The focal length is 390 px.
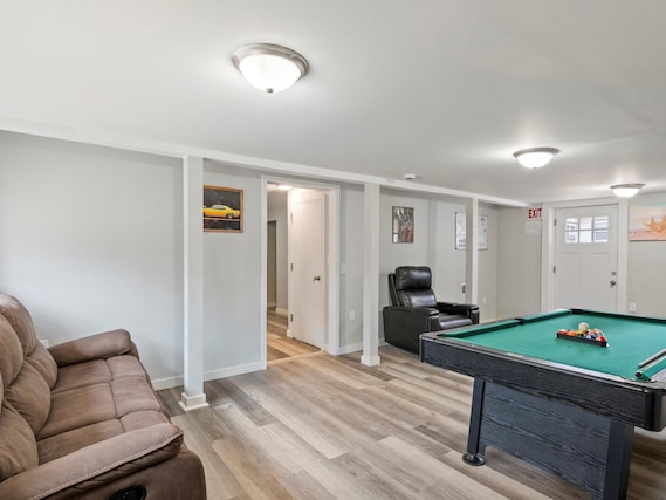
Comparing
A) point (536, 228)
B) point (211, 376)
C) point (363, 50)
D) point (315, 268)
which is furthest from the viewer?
point (536, 228)

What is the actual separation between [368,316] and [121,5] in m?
3.53

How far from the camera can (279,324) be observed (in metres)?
6.33

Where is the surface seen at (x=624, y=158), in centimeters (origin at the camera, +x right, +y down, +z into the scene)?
(251, -79, 323)

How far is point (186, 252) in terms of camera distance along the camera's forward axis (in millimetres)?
3144

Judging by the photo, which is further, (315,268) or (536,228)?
(536,228)

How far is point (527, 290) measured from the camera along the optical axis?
21.3 feet

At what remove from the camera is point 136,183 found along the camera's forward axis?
3363mm

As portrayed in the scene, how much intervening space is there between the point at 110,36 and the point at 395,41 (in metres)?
1.08

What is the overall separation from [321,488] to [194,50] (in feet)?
7.26

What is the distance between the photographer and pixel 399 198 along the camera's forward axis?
17.5 ft

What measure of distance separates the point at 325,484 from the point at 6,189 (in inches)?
118

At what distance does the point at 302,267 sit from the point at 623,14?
170 inches

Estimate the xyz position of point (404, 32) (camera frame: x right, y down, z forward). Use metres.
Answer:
(0.26, -0.80, 1.40)

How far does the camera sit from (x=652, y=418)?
142 centimetres

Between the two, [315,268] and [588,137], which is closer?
[588,137]

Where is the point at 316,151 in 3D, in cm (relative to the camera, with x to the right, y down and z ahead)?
(-13, -82, 321)

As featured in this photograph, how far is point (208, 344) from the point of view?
12.4 ft

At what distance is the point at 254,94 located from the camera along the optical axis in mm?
2021

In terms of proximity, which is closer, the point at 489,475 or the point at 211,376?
the point at 489,475

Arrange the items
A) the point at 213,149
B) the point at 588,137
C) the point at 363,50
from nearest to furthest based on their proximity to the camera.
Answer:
the point at 363,50 < the point at 588,137 < the point at 213,149

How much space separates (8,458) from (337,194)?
376 cm

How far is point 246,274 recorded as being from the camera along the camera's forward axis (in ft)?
13.1
